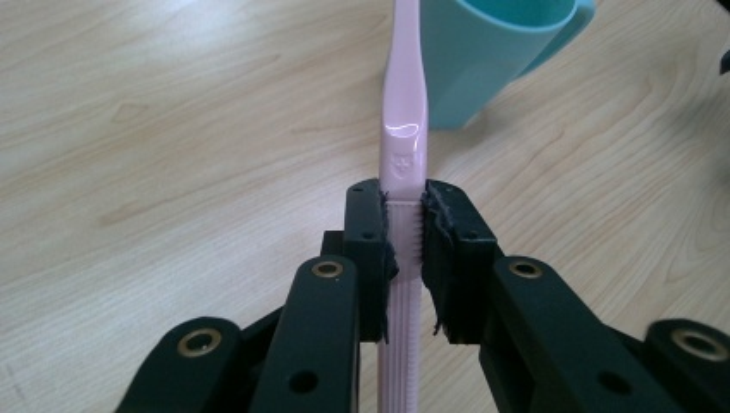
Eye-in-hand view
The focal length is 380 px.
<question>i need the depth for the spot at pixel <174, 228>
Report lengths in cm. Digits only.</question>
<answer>19.9</answer>
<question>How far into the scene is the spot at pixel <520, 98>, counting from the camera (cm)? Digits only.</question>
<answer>29.9</answer>
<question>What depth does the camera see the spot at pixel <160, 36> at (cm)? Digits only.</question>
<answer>24.2</answer>
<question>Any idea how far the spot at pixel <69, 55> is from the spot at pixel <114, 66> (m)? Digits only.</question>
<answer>0.025</answer>
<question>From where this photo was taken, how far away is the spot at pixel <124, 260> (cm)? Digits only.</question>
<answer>18.7</answer>
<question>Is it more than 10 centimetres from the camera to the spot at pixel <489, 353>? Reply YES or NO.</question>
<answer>NO</answer>
